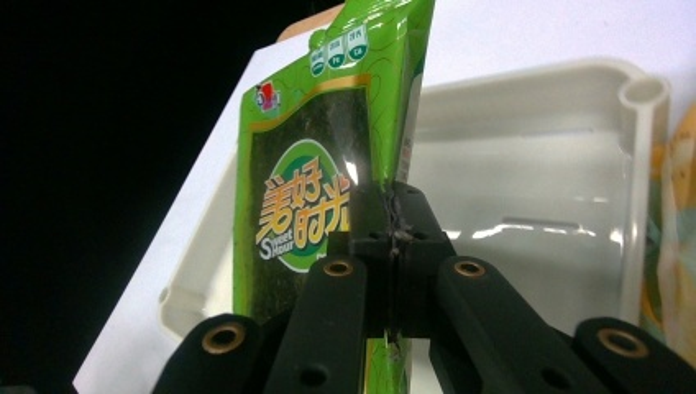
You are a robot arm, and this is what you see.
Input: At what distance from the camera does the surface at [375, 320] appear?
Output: 8.2 centimetres
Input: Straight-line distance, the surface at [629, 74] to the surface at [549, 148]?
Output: 5.2 centimetres
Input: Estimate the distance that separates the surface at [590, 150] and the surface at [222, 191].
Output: 29.2 centimetres
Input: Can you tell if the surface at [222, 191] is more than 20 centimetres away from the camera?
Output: yes
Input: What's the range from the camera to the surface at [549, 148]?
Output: 19.7 centimetres
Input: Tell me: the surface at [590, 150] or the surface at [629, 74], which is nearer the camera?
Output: the surface at [629, 74]
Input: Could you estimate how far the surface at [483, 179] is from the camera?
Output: 21.3 centimetres
